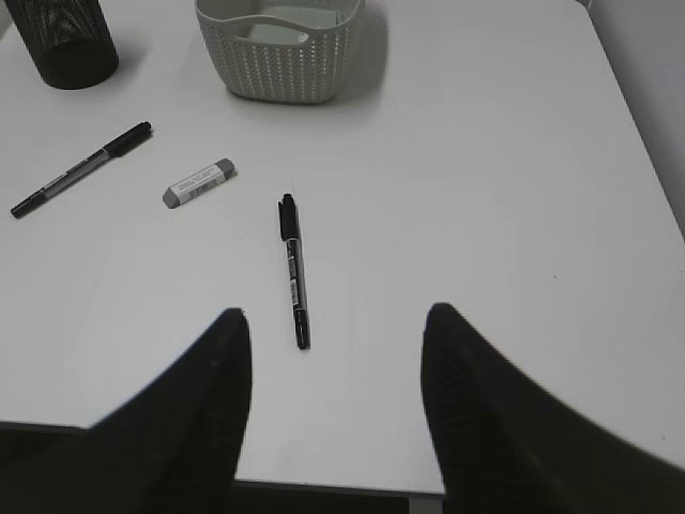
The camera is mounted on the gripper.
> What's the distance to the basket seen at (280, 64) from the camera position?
47.8 cm
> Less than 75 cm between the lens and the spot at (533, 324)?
Yes
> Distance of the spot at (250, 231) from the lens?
42.5 cm
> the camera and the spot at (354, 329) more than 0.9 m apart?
No
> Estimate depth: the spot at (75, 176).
45.0 cm
